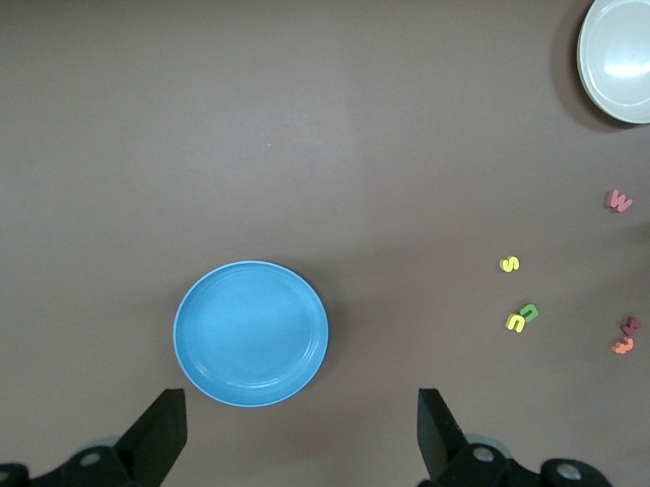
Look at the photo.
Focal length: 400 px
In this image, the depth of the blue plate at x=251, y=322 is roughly five hundred twenty-eight millimetres.
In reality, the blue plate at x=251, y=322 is one hundred ninety-eight millimetres wide.
